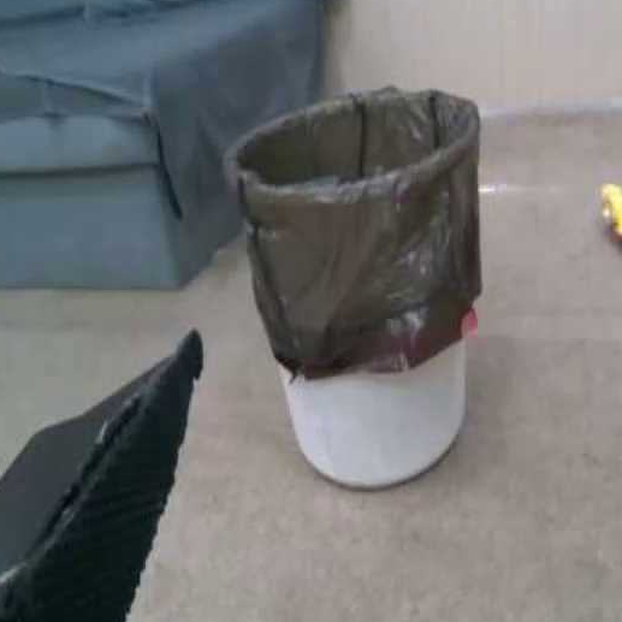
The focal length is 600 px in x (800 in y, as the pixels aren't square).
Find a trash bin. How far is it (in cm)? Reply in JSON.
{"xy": [356, 188], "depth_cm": 47.7}
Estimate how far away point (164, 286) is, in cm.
104.4
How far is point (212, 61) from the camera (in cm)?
102.8
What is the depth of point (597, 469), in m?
0.586
